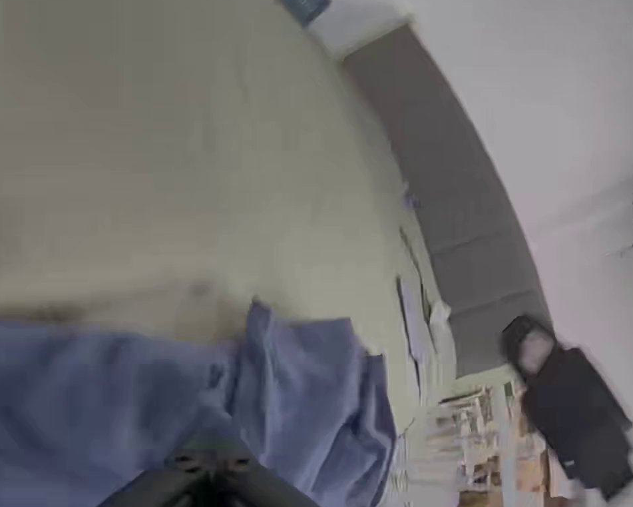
which is nearer, the spot at (153, 111) or the spot at (439, 203) Answer: the spot at (153, 111)
Camera distance of the spot at (531, 229)? Give it in cm. Answer: 143.9 centimetres
Looking at this photo, what's the depth of the spot at (466, 283)? Give it in cm. Answer: 101.0 centimetres
Range to the spot at (323, 314)? Give it in cm. Answer: 42.2 centimetres
Say how far the spot at (323, 314) is from the spot at (466, 283). Give it in cm. Answer: 71.5 centimetres
Does the camera see the spot at (30, 252) from a shorter distance than the spot at (455, 65)? Answer: yes
What's the as-the-crow-flies distance from the spot at (30, 252) to the spot at (439, 203)? Give it in cm. Answer: 107.5 centimetres
